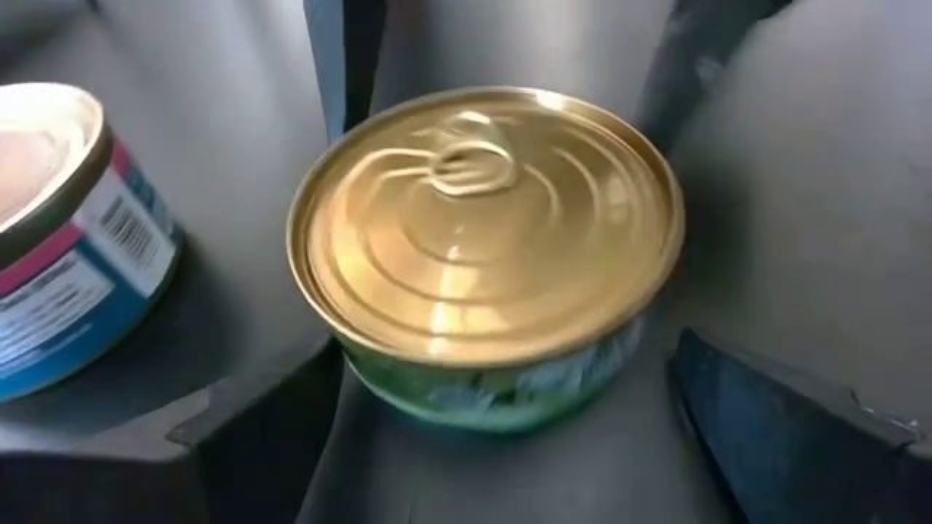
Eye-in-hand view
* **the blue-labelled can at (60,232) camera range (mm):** 103
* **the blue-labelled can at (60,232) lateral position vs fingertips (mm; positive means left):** 100
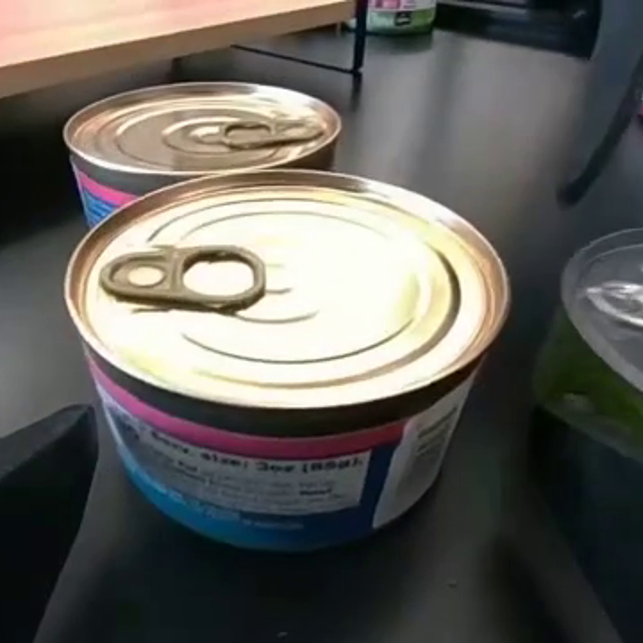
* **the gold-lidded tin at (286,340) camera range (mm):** 95
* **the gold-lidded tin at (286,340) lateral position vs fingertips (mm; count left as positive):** 6
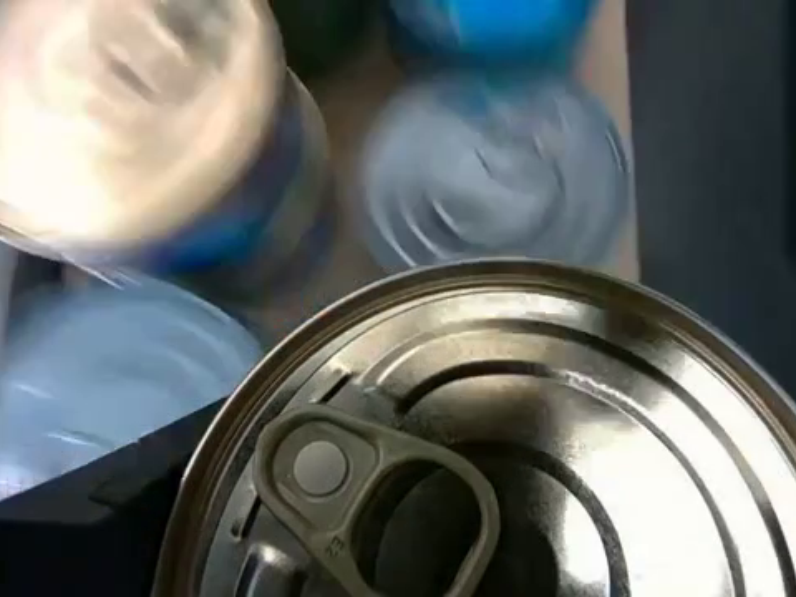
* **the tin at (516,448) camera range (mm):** 77
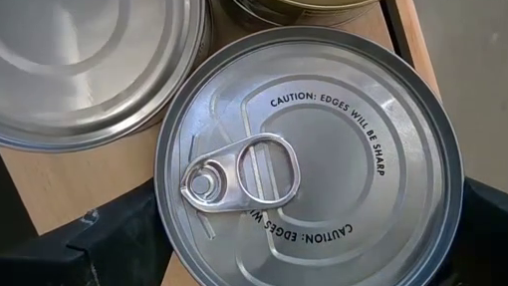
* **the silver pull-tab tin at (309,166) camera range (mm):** 89
